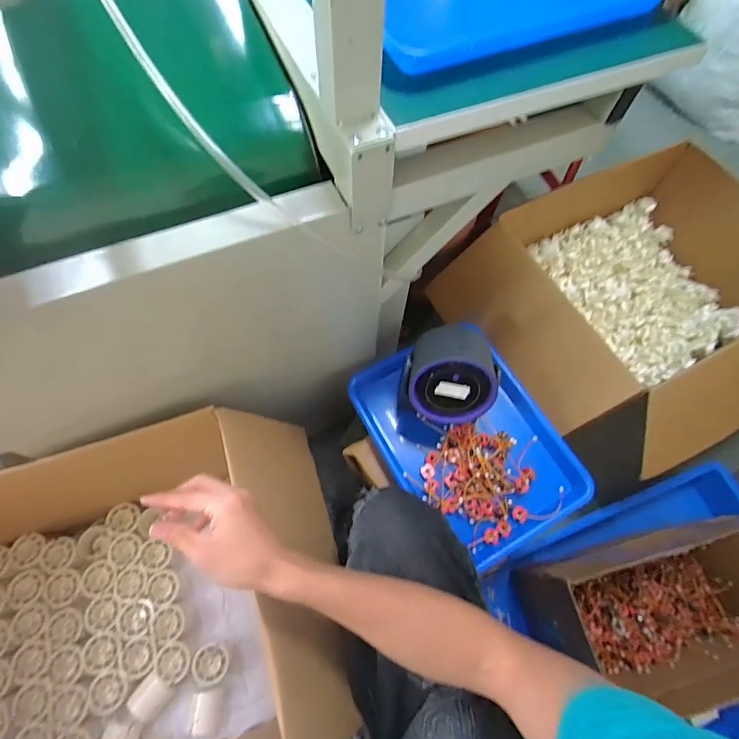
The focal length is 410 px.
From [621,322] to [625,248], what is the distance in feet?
0.625

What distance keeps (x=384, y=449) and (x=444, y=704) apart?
30.5cm

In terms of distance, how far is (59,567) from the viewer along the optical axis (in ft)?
2.290

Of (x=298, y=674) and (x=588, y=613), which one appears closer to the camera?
(x=298, y=674)

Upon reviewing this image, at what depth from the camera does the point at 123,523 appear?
29.01 inches

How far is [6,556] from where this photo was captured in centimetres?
70.5

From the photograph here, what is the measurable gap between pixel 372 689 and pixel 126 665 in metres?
0.431

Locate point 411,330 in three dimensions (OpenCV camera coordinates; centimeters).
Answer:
(10.7, -10.0, 103.6)

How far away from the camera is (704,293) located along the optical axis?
94.9cm

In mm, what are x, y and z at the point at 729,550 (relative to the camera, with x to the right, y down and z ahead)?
(611, 306, 691)

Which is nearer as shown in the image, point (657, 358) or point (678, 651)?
point (678, 651)

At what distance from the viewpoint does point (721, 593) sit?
77.3 cm

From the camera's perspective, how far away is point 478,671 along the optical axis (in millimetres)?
382

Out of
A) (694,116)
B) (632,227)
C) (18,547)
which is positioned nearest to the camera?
(18,547)

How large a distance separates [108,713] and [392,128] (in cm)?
88.4

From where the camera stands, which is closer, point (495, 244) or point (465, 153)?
point (465, 153)

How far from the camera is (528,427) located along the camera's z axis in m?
0.644

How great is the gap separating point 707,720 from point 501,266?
86.9cm

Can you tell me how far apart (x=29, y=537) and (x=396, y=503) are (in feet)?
2.250

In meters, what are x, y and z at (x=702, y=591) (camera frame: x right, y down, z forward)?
(0.653, 0.435, 0.799)

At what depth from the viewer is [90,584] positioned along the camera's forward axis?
0.692 meters

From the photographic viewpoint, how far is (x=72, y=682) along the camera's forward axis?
2.083 feet

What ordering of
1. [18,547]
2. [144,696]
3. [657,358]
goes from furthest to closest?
1. [657,358]
2. [18,547]
3. [144,696]
